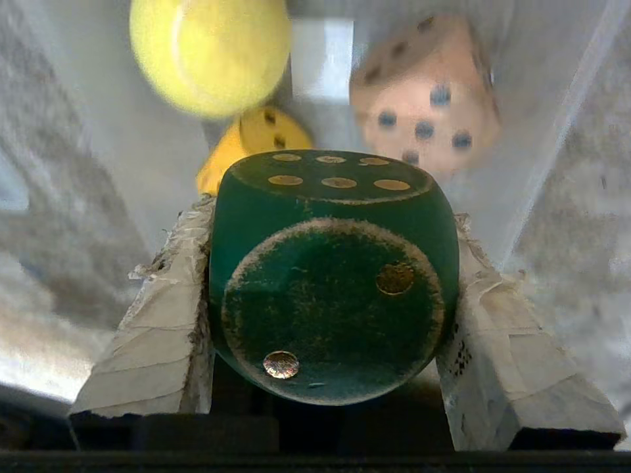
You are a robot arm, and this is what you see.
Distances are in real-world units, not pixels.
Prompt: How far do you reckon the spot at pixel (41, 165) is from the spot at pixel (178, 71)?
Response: 0.24 m

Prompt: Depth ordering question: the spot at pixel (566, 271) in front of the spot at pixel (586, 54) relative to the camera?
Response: no

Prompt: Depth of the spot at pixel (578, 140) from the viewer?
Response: 0.22 m

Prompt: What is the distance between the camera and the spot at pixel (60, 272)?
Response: 0.47 m

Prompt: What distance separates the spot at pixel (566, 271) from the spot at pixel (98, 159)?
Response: 0.34 m

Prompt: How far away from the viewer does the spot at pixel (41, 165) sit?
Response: 0.33 m

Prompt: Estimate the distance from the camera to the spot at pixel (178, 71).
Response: 0.17 m

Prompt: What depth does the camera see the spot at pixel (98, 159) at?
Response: 0.31 m

